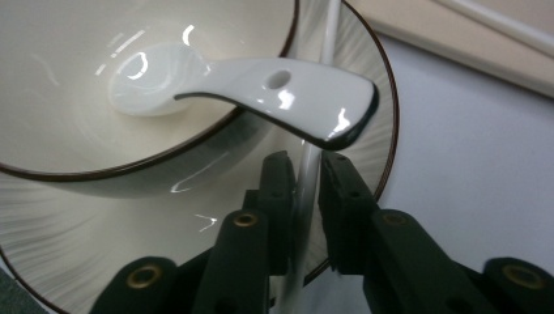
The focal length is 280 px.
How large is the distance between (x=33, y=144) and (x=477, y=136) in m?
0.190

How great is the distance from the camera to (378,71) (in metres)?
0.126

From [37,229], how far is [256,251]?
0.391 feet

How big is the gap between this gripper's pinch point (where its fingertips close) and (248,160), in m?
0.037

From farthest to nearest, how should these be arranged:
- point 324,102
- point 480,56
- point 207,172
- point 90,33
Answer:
point 480,56, point 90,33, point 207,172, point 324,102

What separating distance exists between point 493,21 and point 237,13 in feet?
0.488

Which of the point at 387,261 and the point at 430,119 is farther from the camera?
the point at 430,119

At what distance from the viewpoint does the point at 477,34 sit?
6.39 inches

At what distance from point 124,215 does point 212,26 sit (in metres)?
0.098

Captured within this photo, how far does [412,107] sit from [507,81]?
0.178 feet

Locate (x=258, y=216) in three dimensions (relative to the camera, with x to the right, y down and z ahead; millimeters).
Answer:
(-5, 15, 70)

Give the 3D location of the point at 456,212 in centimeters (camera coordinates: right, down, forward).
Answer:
(8.2, 2.5, 12.9)

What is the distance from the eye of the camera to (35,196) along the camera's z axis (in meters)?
0.130

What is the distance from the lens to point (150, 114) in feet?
0.411

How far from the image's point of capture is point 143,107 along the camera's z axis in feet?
0.410

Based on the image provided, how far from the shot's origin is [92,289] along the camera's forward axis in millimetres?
114

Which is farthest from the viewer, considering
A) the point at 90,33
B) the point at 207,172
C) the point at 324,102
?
the point at 90,33

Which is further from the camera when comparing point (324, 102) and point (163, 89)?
point (163, 89)

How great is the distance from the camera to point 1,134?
0.090 metres

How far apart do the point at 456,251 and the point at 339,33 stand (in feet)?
0.380

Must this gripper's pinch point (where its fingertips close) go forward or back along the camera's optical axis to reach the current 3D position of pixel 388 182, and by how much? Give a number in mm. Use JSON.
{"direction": "forward", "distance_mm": 24}

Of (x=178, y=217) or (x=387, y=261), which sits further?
(x=178, y=217)

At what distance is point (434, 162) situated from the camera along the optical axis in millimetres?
139

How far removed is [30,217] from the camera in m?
0.124

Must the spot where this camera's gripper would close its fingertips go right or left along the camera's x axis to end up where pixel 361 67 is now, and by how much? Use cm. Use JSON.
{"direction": "right", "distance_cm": 3.0}

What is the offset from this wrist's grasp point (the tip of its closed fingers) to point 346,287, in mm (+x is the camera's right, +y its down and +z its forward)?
(21, 49, 9)

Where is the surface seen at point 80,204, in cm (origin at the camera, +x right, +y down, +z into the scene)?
(-9.5, 2.3, 13.6)
